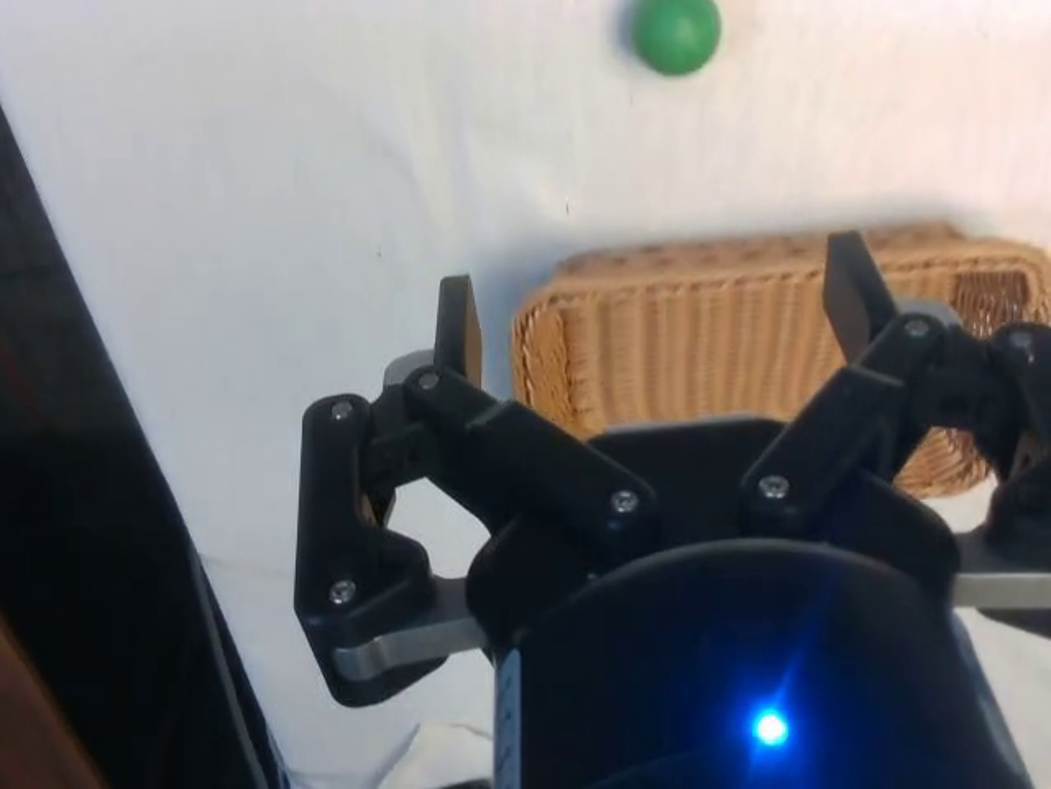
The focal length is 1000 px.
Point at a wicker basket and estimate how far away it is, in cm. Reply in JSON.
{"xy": [669, 332], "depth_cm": 61.0}
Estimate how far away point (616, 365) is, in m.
0.624
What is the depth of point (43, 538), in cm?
182.0
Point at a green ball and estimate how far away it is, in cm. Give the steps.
Location: (677, 32)
Opposite edges: (634, 37), (720, 37)
Apparent size = 720 − 634 = 86 px
Actual size ≈ 4.0 cm
Depth = focal length × actual size ÷ apparent size = 1000 × 4.0 ÷ 86 = 46.5 cm
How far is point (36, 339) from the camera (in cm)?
157.7
